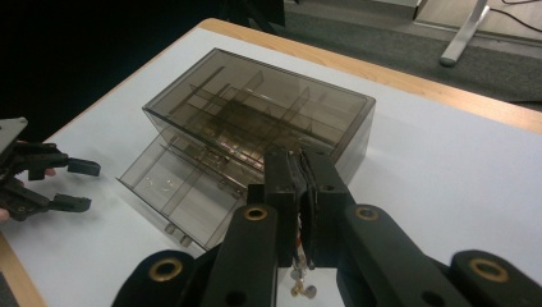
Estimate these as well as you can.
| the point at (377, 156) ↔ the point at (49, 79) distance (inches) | 39 |
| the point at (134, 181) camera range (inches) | 16 |
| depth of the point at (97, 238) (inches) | 14 |
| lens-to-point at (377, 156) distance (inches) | 14 |
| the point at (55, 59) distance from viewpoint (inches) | 33 |
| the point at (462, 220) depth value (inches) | 12 |
